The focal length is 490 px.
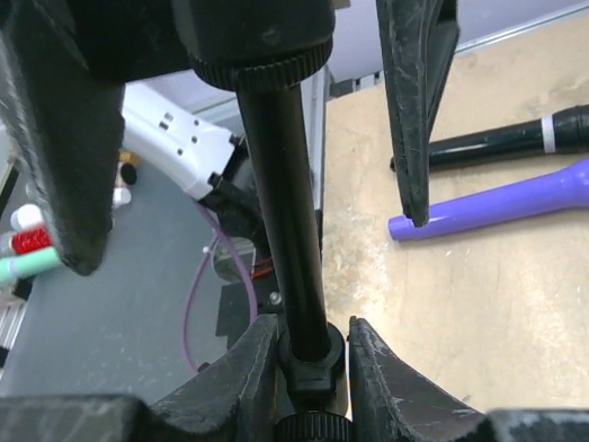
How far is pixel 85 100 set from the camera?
15.1 cm

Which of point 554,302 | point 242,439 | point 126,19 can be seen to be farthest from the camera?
point 554,302

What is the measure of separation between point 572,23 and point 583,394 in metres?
0.44

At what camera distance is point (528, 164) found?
496mm

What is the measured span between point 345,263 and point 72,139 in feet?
1.40

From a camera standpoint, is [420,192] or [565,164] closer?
[420,192]

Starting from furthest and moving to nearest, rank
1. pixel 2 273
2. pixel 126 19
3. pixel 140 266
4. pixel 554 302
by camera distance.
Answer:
pixel 2 273
pixel 140 266
pixel 554 302
pixel 126 19

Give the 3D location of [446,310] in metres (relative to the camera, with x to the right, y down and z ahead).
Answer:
(0.146, 0.086, 0.458)

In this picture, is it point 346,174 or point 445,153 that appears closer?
point 445,153

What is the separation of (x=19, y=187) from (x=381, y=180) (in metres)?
2.92

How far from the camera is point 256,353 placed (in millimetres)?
106

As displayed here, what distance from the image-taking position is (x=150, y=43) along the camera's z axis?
16.5 centimetres

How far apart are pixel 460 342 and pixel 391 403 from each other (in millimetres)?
391

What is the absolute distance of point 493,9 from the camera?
2.113ft

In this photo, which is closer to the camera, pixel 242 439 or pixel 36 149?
pixel 242 439

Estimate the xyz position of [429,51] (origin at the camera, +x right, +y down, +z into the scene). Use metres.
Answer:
(0.041, -0.051, 0.146)

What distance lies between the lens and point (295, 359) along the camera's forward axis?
4.90 inches

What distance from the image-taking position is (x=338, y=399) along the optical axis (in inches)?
4.89

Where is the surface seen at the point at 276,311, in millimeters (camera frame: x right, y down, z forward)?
(-19, 100, 540)

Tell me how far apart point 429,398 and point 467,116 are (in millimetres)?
546

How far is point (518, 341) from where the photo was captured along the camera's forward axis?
41.1cm

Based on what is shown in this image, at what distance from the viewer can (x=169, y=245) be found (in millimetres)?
695

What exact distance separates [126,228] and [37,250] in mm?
156
